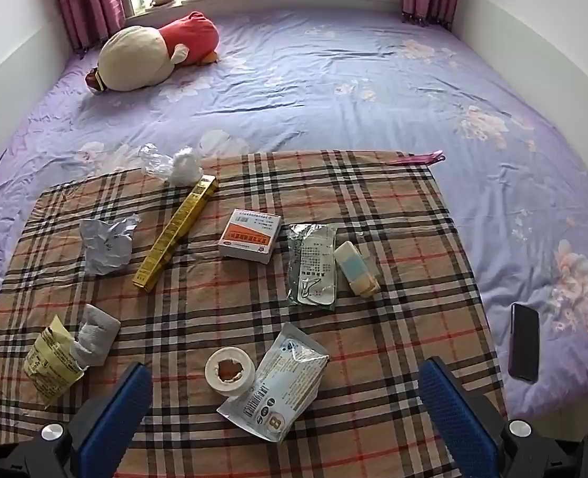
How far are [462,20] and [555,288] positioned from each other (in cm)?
155.9

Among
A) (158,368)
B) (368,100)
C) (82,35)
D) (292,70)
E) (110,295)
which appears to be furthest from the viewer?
(82,35)

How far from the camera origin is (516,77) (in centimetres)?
105.2

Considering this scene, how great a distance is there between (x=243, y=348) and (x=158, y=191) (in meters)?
0.233

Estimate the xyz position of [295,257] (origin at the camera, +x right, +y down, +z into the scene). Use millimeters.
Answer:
(2, 17, 309)

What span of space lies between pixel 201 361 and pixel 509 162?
976 mm

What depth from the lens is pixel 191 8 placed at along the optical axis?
1.381 meters

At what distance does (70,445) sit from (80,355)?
21.8 centimetres

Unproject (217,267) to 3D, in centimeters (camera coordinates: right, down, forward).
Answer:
(-7.5, 2.7, 30.9)

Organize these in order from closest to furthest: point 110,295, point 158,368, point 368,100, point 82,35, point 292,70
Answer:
point 158,368, point 110,295, point 368,100, point 292,70, point 82,35

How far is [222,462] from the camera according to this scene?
20.4 centimetres

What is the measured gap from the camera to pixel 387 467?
0.199 meters

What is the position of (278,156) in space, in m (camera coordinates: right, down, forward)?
(-0.020, -0.108, 0.412)

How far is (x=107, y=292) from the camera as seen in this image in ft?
0.960

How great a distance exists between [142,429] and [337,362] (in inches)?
6.97

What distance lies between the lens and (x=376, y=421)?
22.3 cm

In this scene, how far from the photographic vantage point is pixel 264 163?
15.90 inches

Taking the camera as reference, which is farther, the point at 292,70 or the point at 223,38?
the point at 223,38

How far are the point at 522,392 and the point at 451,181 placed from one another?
1.731ft

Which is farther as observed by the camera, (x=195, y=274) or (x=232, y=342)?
(x=195, y=274)

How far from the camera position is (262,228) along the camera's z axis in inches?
12.54

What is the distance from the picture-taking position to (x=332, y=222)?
1.126 feet

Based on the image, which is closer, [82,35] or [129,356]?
[129,356]
